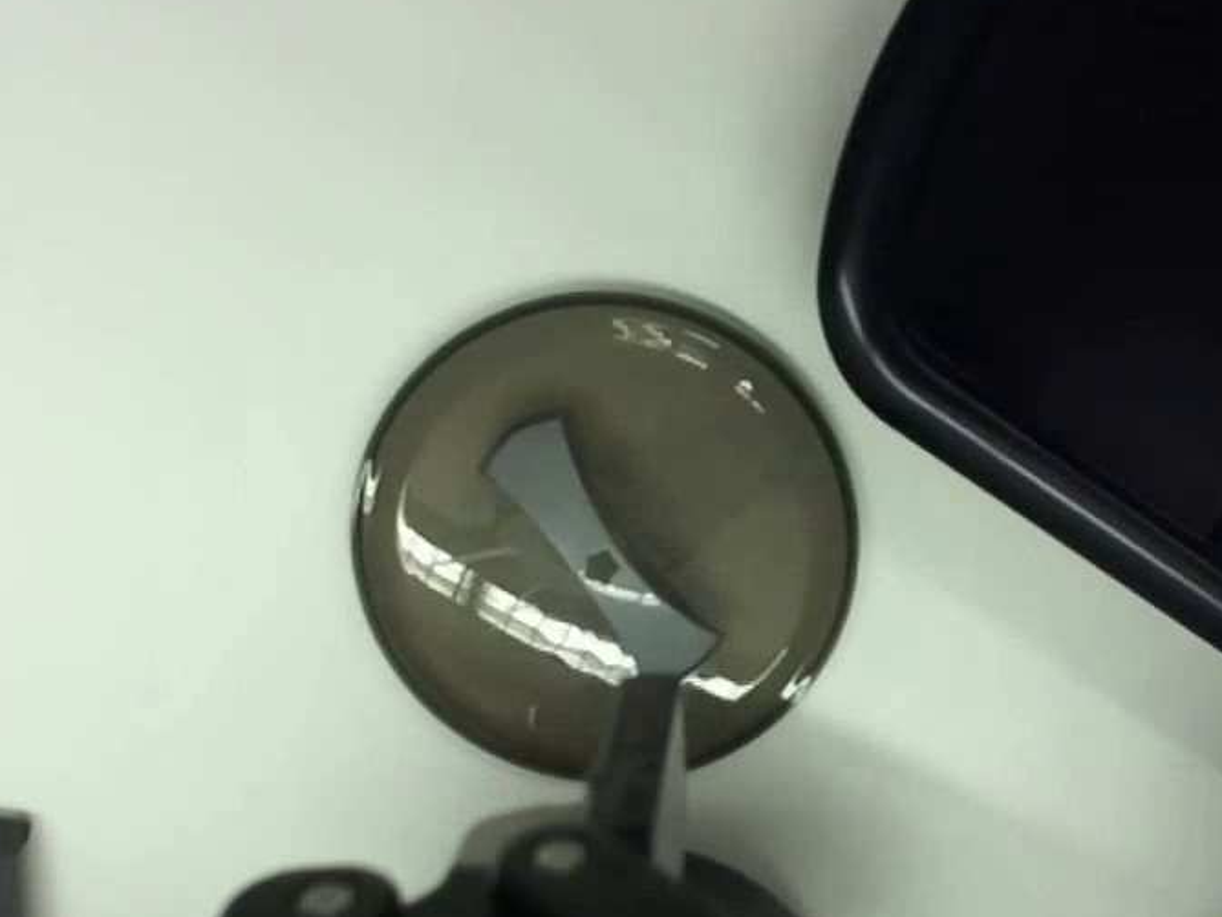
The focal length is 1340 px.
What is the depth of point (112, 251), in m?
0.281
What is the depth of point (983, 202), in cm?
28.5
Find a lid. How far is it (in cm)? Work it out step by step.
Location: (606, 507)
Opposite edges: (355, 535), (853, 535)
Size in the image = 853 - 355 = 498 px
Real size ≈ 11.1 cm
Depth = focal length × real size / size in the image = 1340 × 11.1 / 498 = 29.9 cm
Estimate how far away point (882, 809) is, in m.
0.321
